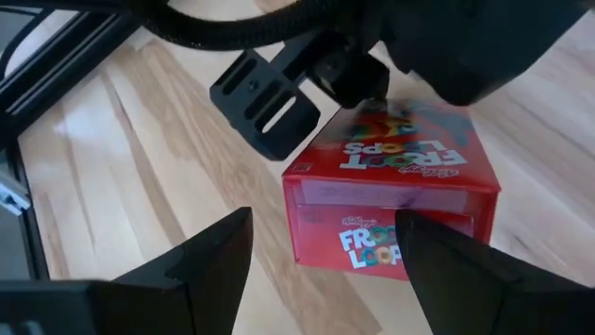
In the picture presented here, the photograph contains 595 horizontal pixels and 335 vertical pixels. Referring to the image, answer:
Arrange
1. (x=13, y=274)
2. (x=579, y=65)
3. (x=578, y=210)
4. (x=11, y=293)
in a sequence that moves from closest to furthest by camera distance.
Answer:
(x=11, y=293) → (x=578, y=210) → (x=579, y=65) → (x=13, y=274)

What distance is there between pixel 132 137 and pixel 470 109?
0.296 metres

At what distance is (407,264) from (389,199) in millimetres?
22

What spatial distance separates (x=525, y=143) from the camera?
201 mm

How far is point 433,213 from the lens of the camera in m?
0.102

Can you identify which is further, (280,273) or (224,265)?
(280,273)

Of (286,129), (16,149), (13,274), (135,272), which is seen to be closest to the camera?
(135,272)

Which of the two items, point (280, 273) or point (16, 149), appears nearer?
point (280, 273)

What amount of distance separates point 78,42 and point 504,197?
1.437 ft

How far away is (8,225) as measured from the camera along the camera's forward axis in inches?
11.75

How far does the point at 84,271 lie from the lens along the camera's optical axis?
257mm

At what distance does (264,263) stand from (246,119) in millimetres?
123

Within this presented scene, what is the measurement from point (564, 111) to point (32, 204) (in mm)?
459

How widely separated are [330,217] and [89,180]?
276mm

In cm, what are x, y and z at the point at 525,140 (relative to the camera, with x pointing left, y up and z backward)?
(-15.2, 1.8, -20.1)

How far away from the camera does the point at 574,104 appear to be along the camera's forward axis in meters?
0.201

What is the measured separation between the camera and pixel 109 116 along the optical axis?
1.037 feet

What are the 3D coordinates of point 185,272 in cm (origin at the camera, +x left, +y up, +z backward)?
(2.3, -2.1, -6.2)

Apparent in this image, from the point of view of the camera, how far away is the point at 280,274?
0.213 m

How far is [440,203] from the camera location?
99 millimetres

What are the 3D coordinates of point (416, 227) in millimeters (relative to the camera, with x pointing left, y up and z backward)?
(-35, -18, -90)

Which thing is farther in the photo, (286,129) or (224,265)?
(286,129)

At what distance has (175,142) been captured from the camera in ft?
0.919
